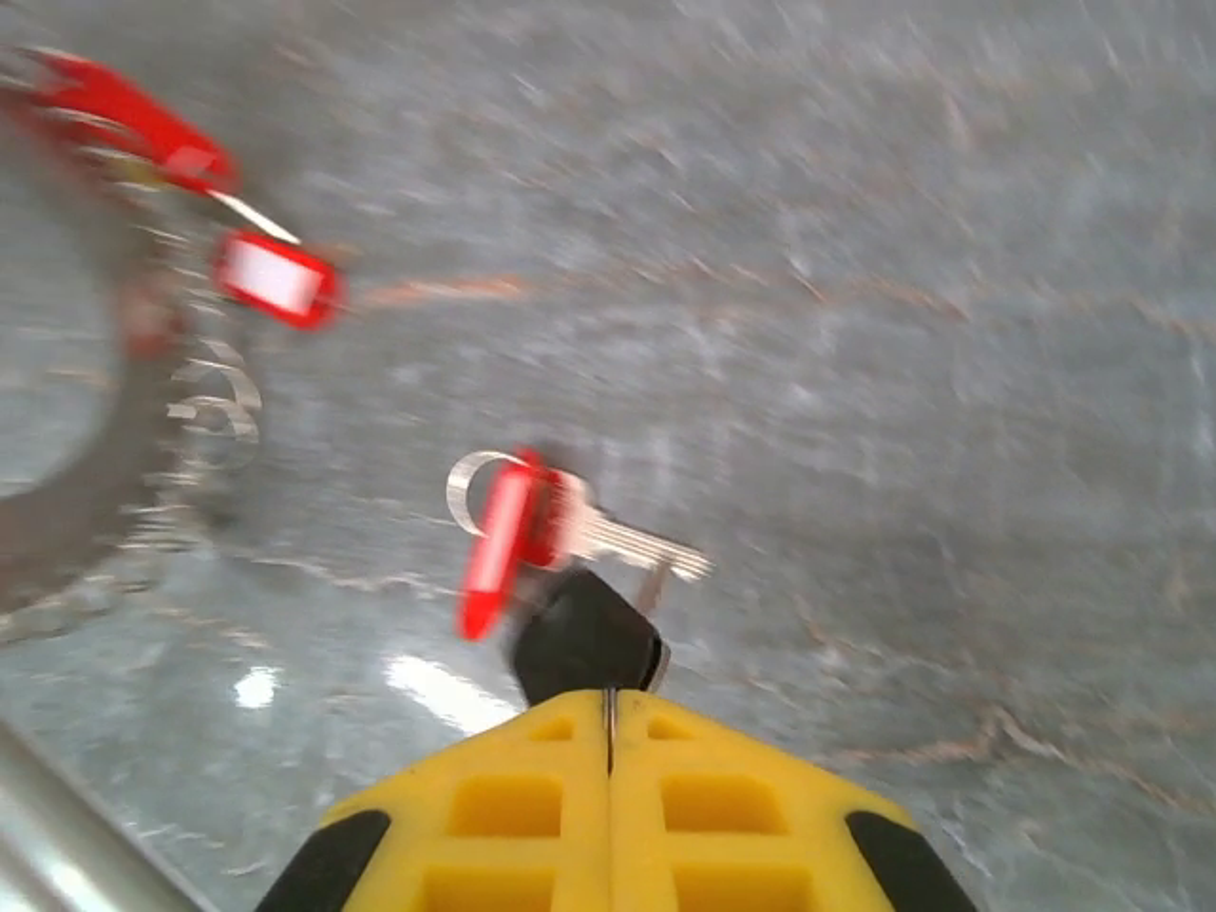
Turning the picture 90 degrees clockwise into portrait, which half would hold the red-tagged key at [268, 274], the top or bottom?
top
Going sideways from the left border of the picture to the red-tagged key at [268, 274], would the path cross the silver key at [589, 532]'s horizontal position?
no
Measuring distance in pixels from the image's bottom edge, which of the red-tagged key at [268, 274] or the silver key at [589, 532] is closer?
the silver key
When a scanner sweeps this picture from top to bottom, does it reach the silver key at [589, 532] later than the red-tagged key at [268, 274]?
yes
